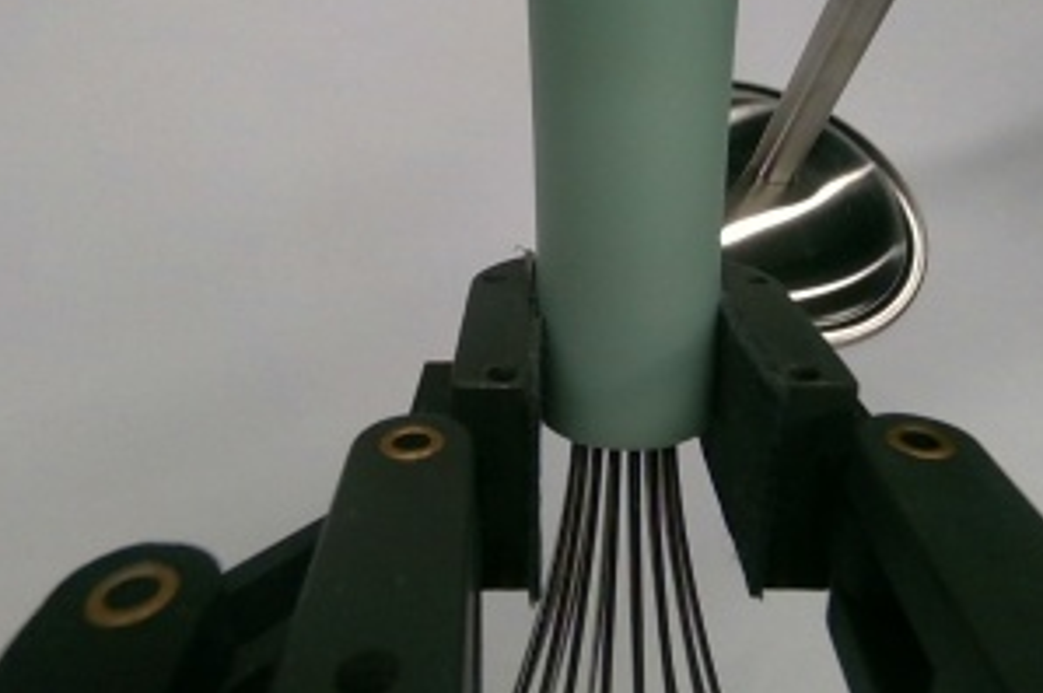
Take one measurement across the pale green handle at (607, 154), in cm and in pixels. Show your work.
Physical size ≈ 2.1 cm
Endpoints: (537, 154), (722, 154)
Size in the image = 722 - 537 = 185 px
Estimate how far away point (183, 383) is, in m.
0.25
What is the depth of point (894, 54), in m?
0.40
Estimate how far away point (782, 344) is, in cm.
8.3
